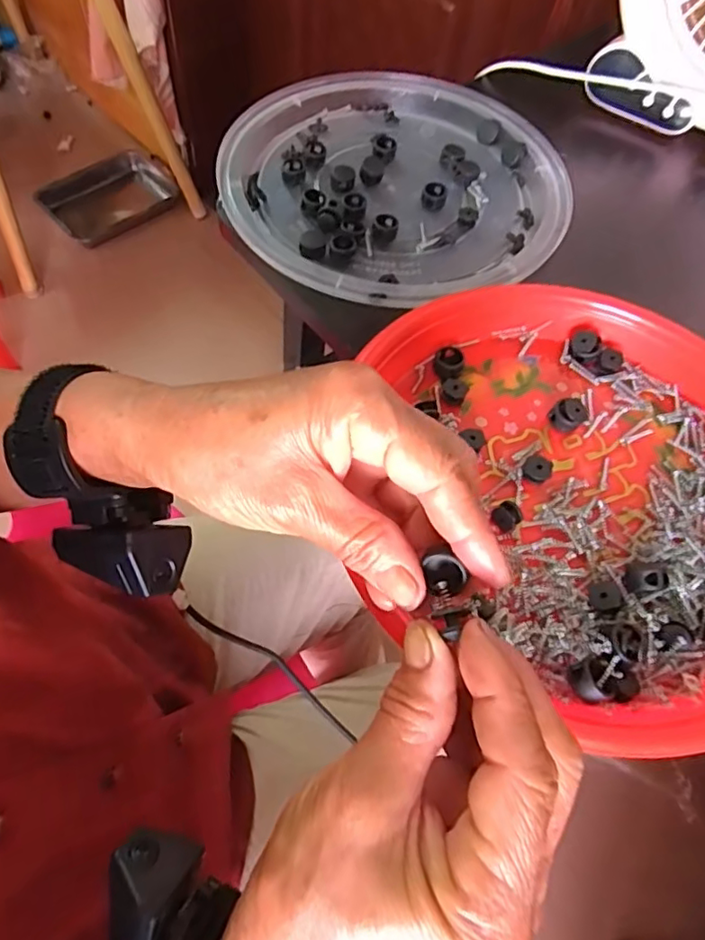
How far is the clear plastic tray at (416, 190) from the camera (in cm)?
40.4
